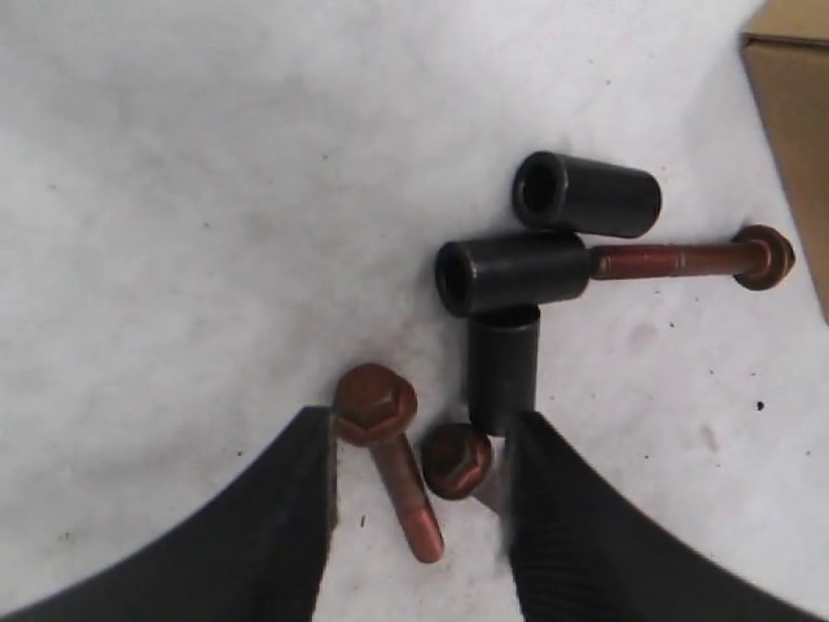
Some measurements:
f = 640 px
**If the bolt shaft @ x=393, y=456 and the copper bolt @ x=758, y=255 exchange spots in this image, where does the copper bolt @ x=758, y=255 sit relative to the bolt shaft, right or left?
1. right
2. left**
2

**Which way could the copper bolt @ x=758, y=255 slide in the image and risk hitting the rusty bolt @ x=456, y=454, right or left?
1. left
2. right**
1

